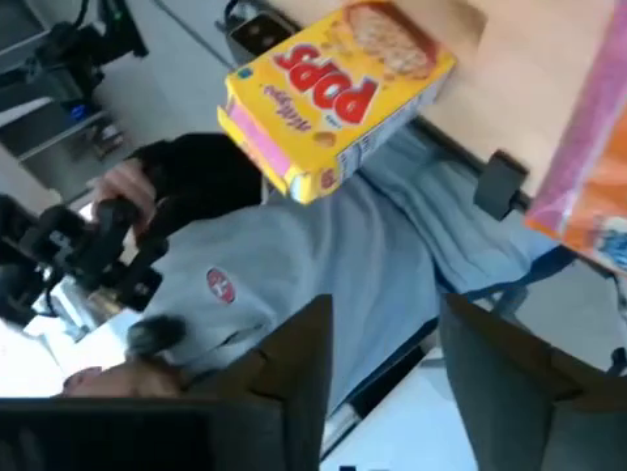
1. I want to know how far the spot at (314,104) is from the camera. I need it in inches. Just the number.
8.9
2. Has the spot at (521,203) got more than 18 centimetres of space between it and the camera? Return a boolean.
true
